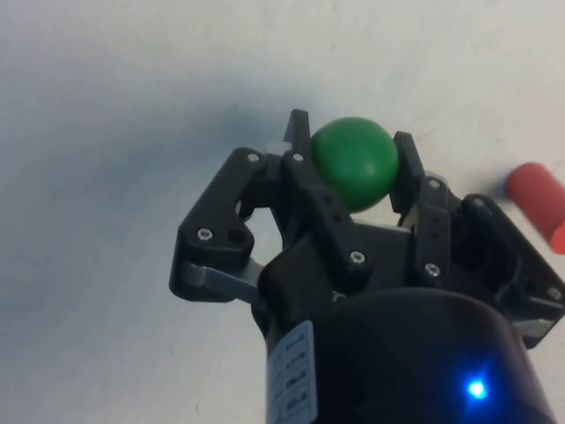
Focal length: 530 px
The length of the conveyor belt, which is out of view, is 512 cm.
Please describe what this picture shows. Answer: A black robotic gripper holds a round green object above a pale surface, with a red object lying off to the right.
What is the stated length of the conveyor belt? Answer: The stated length of the conveyor belt is 512 cm.
For this image, is the camera closer to the point @ (x=538, y=206) or not, when compared with the ball @ (x=353, y=162)? Answer: No.
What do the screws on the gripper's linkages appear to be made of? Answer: They appear to be made of metal.
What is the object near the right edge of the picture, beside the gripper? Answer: It is a red object with a rounded, roughly cylindrical shape.
